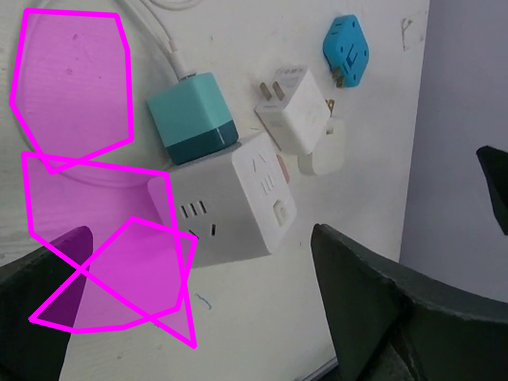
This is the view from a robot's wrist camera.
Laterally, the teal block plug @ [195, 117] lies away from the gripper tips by 0.7 centimetres to the left.
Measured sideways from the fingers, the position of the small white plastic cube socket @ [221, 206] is 0.8 centimetres to the right.
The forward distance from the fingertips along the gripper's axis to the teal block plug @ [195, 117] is 8.4 centimetres.
